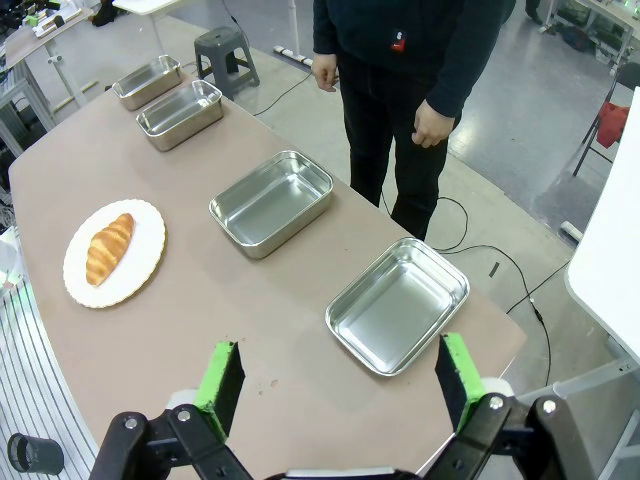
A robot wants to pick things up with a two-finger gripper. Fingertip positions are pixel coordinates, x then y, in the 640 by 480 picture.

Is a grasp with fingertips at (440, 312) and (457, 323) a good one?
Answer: Yes

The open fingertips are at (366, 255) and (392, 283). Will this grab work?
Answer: Yes

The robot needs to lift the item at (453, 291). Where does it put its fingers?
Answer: [[371, 251], [384, 291]]

